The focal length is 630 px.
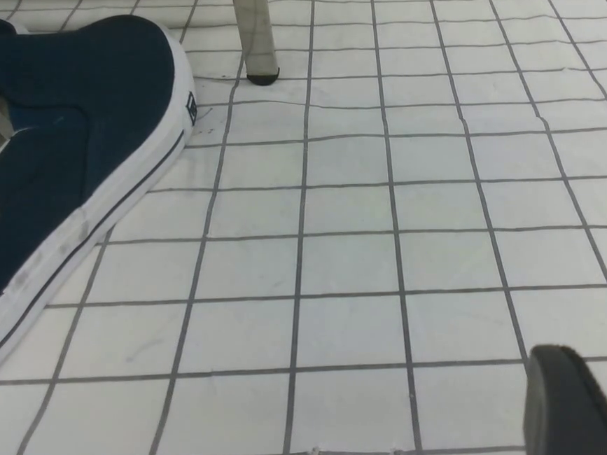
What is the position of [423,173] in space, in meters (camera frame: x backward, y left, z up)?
(-0.384, -0.073, 0.033)

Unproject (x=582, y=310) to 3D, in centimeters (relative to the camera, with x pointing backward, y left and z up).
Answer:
(-29.4, -13.4, -4.0)

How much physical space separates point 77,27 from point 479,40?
14.16 inches

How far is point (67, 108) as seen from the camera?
39.3 centimetres

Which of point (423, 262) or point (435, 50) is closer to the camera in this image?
point (423, 262)

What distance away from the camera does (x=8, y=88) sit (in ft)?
1.279

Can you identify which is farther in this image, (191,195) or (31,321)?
(191,195)

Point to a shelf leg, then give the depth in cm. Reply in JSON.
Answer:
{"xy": [253, 31], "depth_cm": 45.9}

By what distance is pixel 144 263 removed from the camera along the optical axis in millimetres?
353

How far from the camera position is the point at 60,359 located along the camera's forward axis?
0.311 meters

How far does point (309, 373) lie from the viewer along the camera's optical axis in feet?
0.933

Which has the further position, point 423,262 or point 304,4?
point 304,4

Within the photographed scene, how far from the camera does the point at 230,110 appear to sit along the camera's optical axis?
1.527 ft

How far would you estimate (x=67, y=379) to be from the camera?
0.301 metres

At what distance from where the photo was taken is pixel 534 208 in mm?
353

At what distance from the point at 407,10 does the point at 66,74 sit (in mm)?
293

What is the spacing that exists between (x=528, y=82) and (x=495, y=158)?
101 mm

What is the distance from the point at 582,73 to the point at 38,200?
1.224 feet
